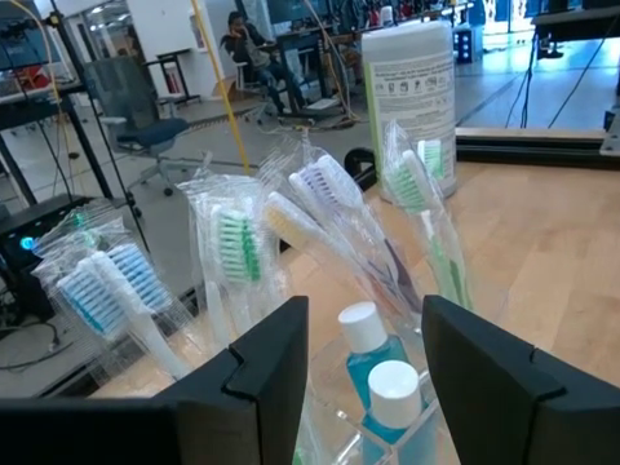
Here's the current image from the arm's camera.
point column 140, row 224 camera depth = 3.01 m
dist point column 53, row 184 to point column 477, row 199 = 3.41 m
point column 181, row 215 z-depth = 3.02 m
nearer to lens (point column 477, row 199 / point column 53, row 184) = point column 477, row 199
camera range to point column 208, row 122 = 5.13 m
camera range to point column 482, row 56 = 5.14 m
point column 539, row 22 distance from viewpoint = 1.04 m
